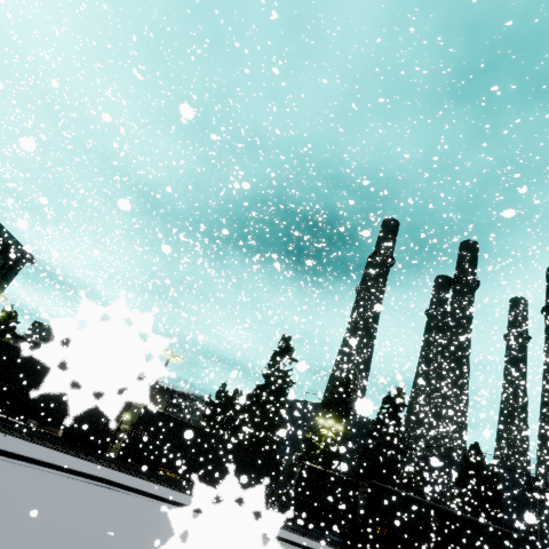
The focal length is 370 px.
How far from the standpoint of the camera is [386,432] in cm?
3757

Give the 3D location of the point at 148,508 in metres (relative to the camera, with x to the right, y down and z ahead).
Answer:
(-4.46, 8.31, 12.21)

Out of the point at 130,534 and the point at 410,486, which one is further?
the point at 410,486

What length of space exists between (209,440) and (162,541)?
2154 cm

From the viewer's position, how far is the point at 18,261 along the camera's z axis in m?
41.2

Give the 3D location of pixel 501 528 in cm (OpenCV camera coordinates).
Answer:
(1639, 1849, 2425)

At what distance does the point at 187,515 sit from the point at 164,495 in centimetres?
1800

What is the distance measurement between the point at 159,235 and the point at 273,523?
565 cm

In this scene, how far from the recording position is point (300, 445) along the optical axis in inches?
1638

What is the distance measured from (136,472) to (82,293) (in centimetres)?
2744

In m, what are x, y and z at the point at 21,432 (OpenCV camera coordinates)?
(-13.74, 8.73, 19.41)

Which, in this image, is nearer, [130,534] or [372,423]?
[130,534]

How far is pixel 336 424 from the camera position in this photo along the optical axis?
35076 millimetres

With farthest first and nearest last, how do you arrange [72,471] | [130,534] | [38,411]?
1. [38,411]
2. [72,471]
3. [130,534]

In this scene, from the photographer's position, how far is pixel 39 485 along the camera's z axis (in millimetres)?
9287

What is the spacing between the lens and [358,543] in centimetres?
2369

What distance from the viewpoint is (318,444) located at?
114 feet

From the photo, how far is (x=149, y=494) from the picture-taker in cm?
1476

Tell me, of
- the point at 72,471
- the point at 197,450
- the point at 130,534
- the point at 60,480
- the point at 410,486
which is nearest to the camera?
the point at 130,534

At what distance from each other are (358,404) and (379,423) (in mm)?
39798

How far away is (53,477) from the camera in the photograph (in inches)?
444

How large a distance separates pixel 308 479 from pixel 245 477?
25.8 meters

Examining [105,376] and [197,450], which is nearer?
[105,376]
